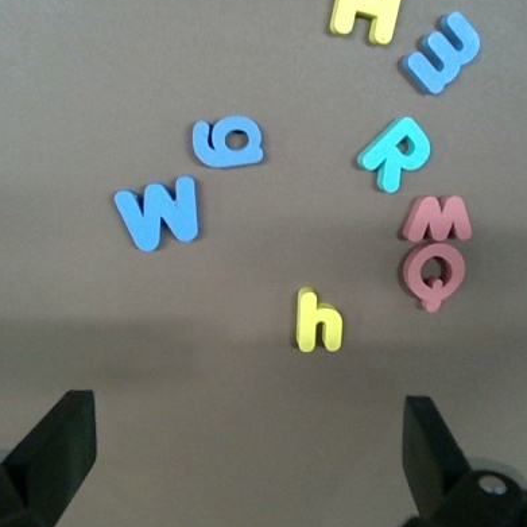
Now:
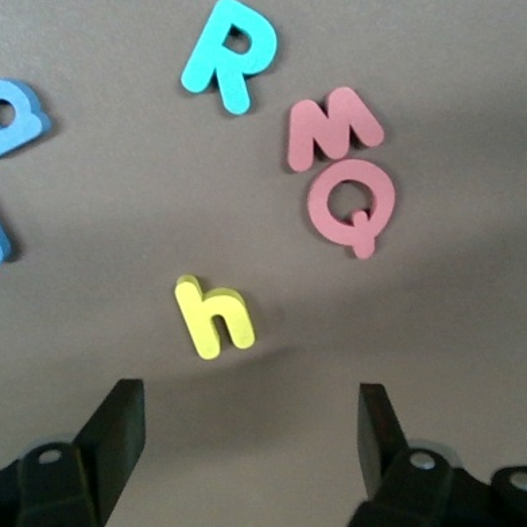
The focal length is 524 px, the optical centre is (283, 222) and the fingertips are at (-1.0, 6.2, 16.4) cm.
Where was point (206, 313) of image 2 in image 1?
[315, 318]
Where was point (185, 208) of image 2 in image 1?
[325, 241]
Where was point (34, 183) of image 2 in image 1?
[234, 192]
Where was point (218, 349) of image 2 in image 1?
[313, 346]
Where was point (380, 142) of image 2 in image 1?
[467, 238]
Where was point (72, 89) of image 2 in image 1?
[286, 139]
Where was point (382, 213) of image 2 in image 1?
[452, 285]
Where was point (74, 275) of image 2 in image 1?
[232, 264]
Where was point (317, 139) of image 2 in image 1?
[430, 224]
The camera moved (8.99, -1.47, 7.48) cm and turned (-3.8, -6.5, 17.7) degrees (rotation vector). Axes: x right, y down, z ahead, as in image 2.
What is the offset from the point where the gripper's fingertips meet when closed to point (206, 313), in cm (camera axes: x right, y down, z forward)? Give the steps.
In image 1: (315, 318)
Lens distortion: small
Without the rotation = (315, 318) rotated by (3.8, 6.5, -17.7) degrees = (397, 261)
Disparity in x = 397 - 206 = 191 px
Pixels from centre = 397 - 283 = 114 px
Depth = (focal length * move right - pixels from centre * move ahead) / disparity = (524 * 8.99 - 114 * 7.48) / 191 = (4710.76 - 852.72) / 191 = 3858.04 / 191 = 20.2 cm
Right of the camera = (x - centre x) * depth / focal length = (206 - 283) * 20.2 / 524 = -3.0 cm
Down from the camera = (y - centre y) * depth / focal length = (313 - 222) * 20.2 / 524 = 3.5 cm
From the fingertips = (right, down, depth) - fingertips = (-3.0, 3.5, 20.2) - (-1.0, 6.2, 16.4) = (-2.0, -2.7, 3.8) cm
Between the fingers? no
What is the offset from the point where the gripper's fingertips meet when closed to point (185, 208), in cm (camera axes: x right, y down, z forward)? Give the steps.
In image 1: (325, 241)
Lens distortion: small
Without the rotation = (325, 241) rotated by (3.8, 6.5, -17.7) degrees = (383, 184)
Disparity in x = 383 - 185 = 198 px
Pixels from centre = 383 - 283 = 100 px
Depth = (focal length * move right - pixels from centre * move ahead) / disparity = (524 * 8.99 - 100 * 7.48) / 198 = (4710.76 - 748) / 198 = 3962.76 / 198 = 20.0 cm
Right of the camera = (x - centre x) * depth / focal length = (185 - 283) * 20.0 / 524 = -3.7 cm
Down from the camera = (y - centre y) * depth / focal length = (208 - 222) * 20.0 / 524 = -0.5 cm
From the fingertips = (right, down, depth) - fingertips = (-3.7, -0.5, 20.0) - (-1.0, 6.2, 16.4) = (-2.7, -6.7, 3.6) cm
Between the fingers? no
